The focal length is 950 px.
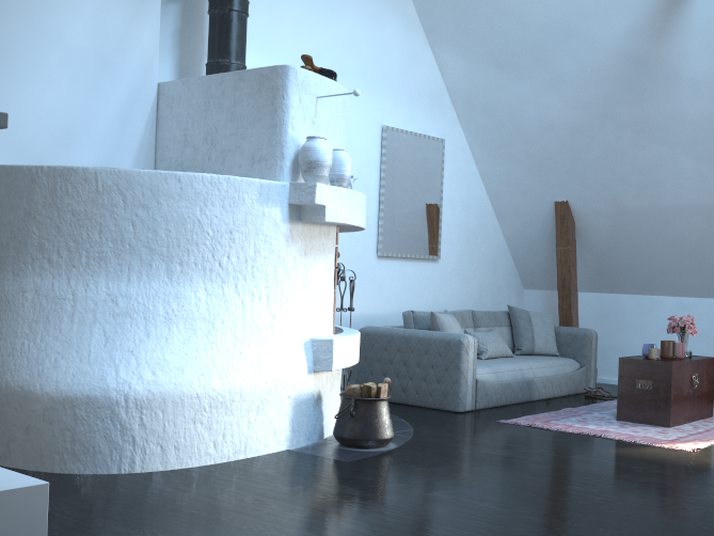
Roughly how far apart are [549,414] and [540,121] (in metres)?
3.00

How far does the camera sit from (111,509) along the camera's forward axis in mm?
4084

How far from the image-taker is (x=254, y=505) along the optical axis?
4.26 meters

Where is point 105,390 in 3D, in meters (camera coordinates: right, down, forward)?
(-1.28, 0.62, 4.78)

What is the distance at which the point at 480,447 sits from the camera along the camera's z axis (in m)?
5.95

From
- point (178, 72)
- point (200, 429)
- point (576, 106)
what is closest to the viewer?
point (200, 429)

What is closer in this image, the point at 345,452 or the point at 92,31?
the point at 345,452

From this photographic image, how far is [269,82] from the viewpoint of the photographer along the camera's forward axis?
577cm

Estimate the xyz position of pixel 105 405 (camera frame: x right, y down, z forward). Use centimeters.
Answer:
(-127, 69, 476)

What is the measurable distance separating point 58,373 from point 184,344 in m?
0.67

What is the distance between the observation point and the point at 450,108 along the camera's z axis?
31.0ft

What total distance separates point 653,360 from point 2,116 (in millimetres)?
5988

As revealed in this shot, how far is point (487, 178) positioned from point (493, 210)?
421 millimetres

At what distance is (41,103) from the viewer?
18.8 ft

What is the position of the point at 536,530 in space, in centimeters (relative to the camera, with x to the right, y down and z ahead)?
(77, 112, 406)

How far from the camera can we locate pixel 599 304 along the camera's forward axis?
1011 centimetres

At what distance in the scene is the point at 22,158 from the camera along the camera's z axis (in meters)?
5.66

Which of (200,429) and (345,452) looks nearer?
(200,429)

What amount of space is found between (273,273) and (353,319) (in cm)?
286

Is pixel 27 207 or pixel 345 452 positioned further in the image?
pixel 345 452

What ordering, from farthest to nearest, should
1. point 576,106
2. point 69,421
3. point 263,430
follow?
point 576,106
point 263,430
point 69,421

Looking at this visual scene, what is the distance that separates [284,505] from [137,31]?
3502mm

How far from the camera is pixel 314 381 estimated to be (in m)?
5.90
